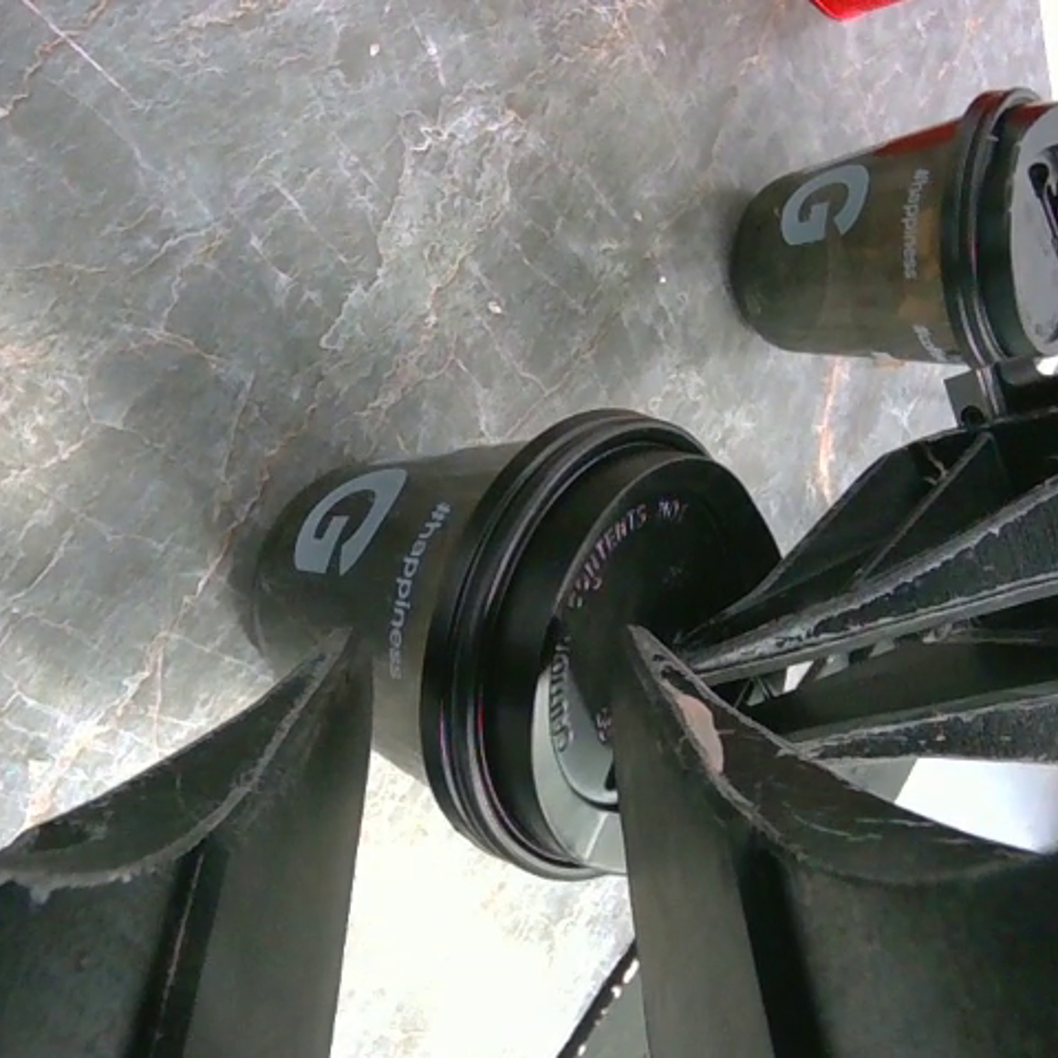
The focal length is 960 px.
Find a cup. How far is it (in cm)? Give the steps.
Location: (922, 247)
Endpoints: (903, 140), (940, 362)
Size in the image = √((940 − 903)² + (362 − 140)²) = 225 px
Real size ≈ 7.1 cm
Depth = focal length × real size ÷ size in the image = 960 × 7.1 ÷ 225 = 30.3 cm
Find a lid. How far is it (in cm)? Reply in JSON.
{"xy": [1045, 175], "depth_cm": 29.1}
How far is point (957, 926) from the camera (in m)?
0.042
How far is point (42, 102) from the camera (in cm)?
19.0
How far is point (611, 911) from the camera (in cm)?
34.3
